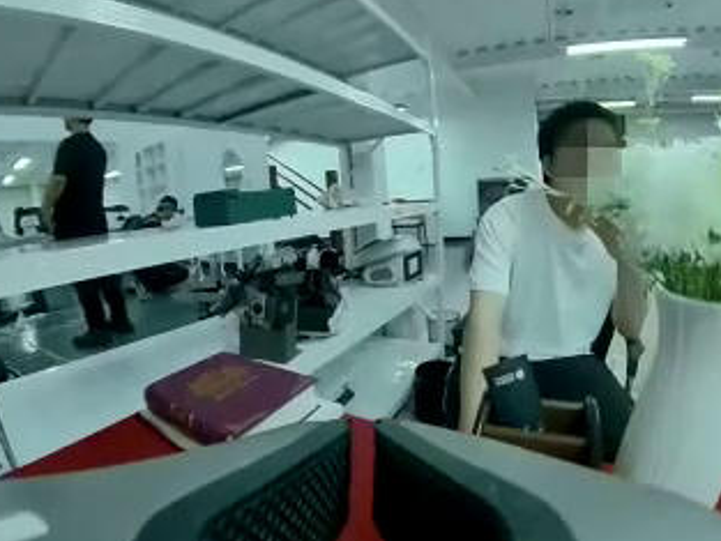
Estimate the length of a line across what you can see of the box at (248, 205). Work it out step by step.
Physical size ≈ 26.6 cm
Edges: (193, 210), (294, 201)
Size in the image = √((294 - 193)² + (210 - 201)²) = 101 px
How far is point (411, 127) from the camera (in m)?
1.709
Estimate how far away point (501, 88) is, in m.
4.952
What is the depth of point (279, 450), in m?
0.086
